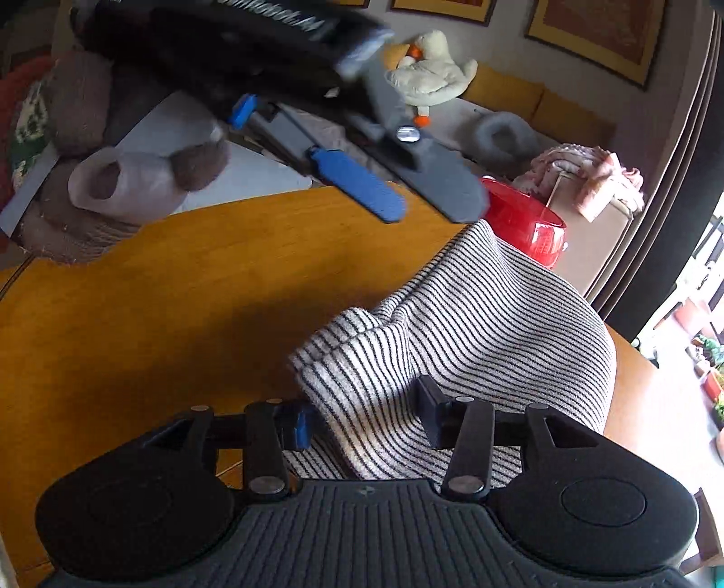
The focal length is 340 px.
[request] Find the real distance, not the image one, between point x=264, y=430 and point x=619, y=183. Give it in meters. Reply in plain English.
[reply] Point x=264, y=430 and point x=619, y=183 sit about 1.016 meters from each other.
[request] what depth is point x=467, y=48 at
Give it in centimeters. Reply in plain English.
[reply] Point x=467, y=48 appears at a camera distance of 141.2 centimeters.
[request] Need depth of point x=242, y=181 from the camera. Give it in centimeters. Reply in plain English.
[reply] In camera coordinates, point x=242, y=181 has a depth of 71.4 centimeters.
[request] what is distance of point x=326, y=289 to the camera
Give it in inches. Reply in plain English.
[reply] Relative to the camera, point x=326, y=289 sits at a depth of 11.1 inches.
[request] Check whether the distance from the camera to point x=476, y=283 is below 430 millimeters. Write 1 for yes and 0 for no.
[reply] 1
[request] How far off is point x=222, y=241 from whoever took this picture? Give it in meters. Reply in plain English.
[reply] The distance from the camera to point x=222, y=241 is 0.298 meters.
